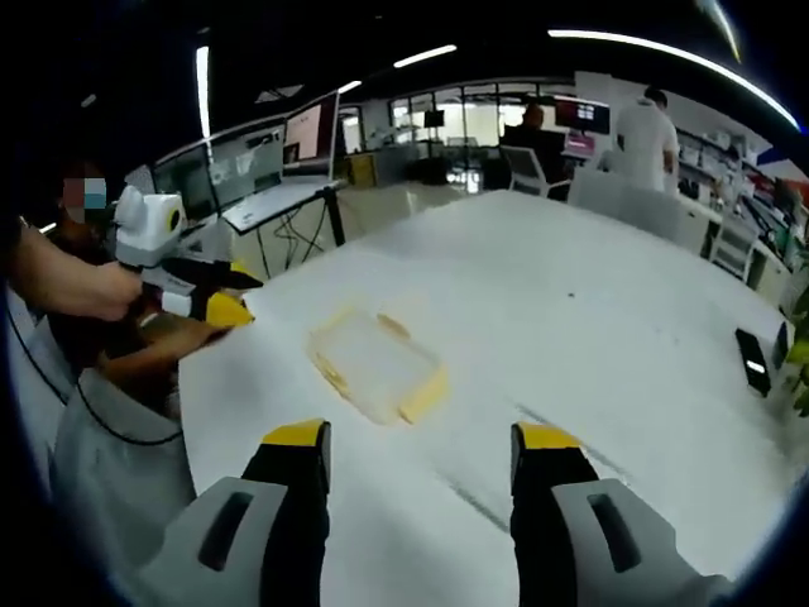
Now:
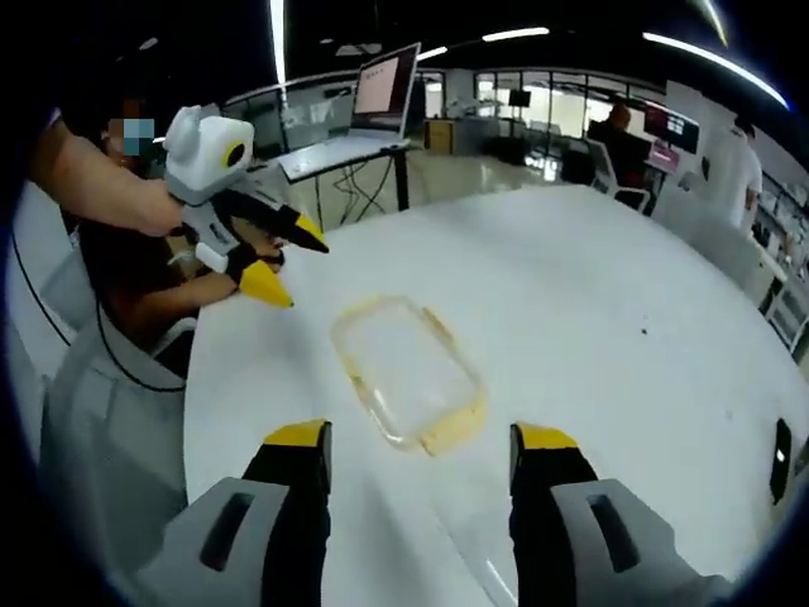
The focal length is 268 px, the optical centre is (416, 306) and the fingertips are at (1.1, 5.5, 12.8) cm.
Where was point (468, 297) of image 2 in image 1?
[414, 301]
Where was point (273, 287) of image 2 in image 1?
[237, 309]
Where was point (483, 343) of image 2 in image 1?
[434, 333]
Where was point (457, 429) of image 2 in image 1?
[428, 400]
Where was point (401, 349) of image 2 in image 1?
[366, 350]
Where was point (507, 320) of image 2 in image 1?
[451, 312]
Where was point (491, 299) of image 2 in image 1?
[434, 299]
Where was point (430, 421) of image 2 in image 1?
[404, 399]
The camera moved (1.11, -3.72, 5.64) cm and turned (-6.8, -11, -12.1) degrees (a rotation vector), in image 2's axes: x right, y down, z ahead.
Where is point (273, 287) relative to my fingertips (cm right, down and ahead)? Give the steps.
Same point in image 1: (237, 309)
Lens distortion: too large to triangulate
Depth by eye ≈ 19.3 cm
Right of the camera ≈ -11.4 cm
Down from the camera ≈ -1.5 cm
Offset = (right, down, depth) − fingertips = (-11.4, -1.5, 19.3) − (1.1, 5.5, 12.8) = (-12.5, -7.0, 6.5) cm
Between the fingers? no
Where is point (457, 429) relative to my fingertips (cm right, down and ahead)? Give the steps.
Same point in image 1: (428, 400)
Lens distortion: too large to triangulate
Depth by eye ≈ 21.3 cm
Right of the camera ≈ 3.6 cm
Down from the camera ≈ 10.6 cm
Offset = (right, down, depth) − fingertips = (3.6, 10.6, 21.3) − (1.1, 5.5, 12.8) = (2.5, 5.1, 8.5) cm
Between the fingers? no
